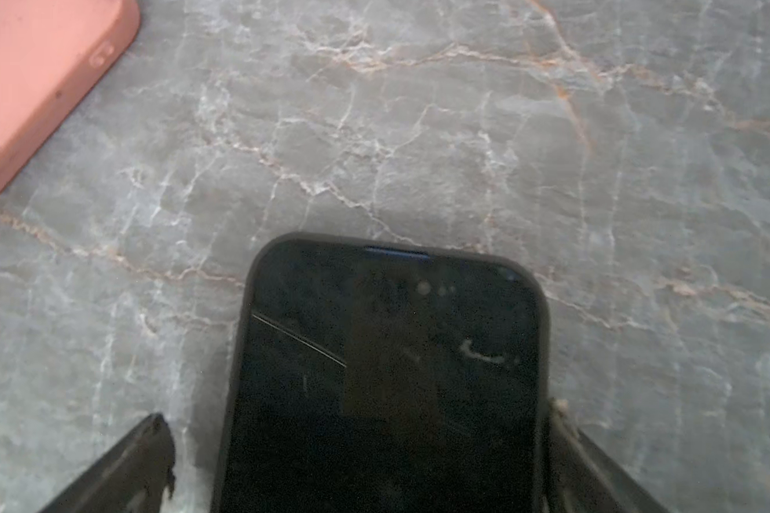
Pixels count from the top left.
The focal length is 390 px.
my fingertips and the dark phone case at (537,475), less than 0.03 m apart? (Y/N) N
